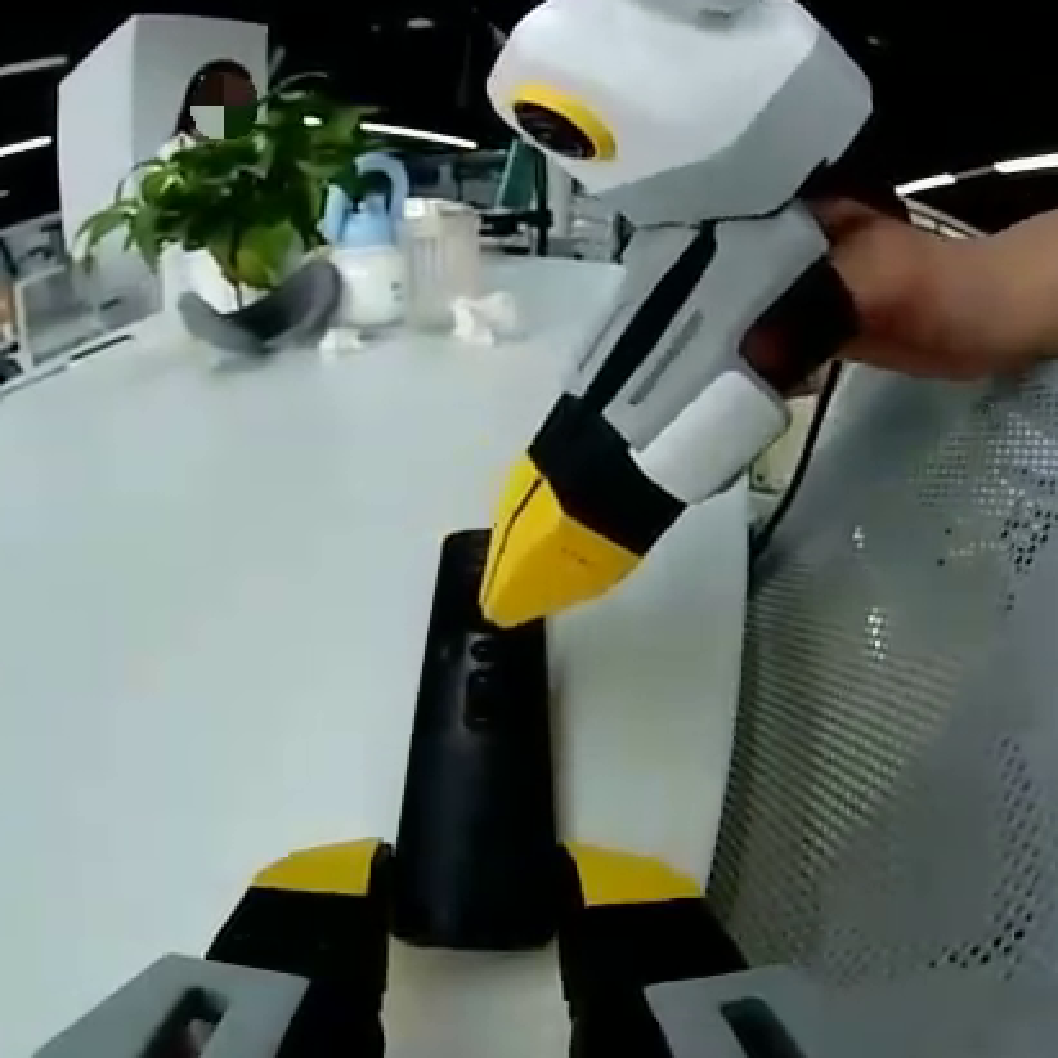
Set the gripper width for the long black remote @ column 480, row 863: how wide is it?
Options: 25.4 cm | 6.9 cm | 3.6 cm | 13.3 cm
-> 3.6 cm
